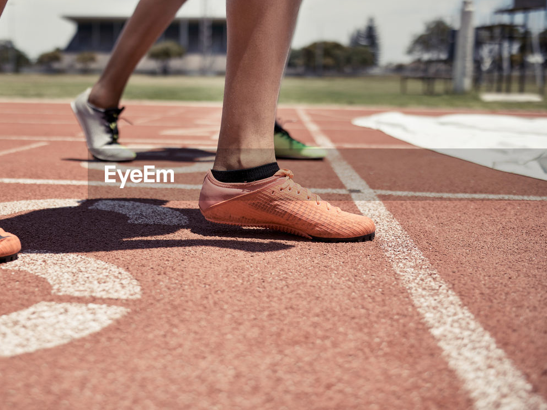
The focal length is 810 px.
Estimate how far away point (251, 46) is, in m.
1.21
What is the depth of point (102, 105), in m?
1.97
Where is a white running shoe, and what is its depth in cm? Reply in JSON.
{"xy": [100, 129], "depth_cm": 197.5}
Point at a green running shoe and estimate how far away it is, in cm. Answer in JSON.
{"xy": [294, 147], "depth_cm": 211.0}
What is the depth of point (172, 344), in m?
0.88
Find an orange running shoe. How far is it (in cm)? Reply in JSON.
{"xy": [281, 209], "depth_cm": 123.6}
